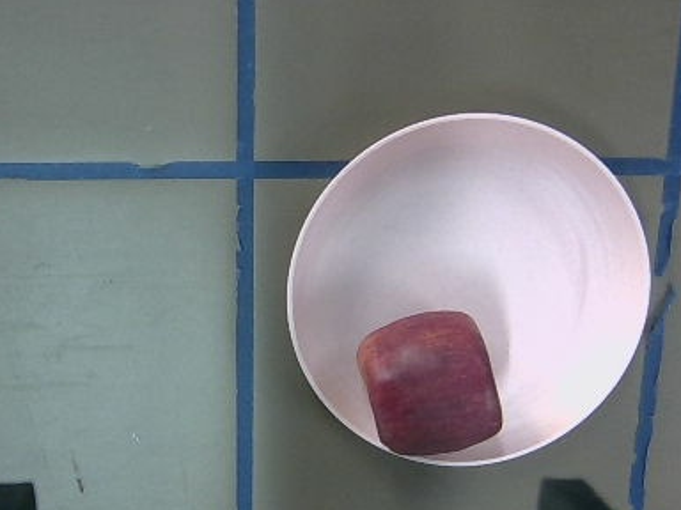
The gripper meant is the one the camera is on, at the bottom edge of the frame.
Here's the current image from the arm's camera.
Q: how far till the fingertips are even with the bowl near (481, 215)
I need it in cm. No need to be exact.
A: 32
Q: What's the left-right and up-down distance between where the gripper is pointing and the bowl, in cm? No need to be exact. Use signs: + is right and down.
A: 12, -2
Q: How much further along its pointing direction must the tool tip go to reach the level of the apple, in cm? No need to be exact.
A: 25
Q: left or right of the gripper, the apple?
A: right
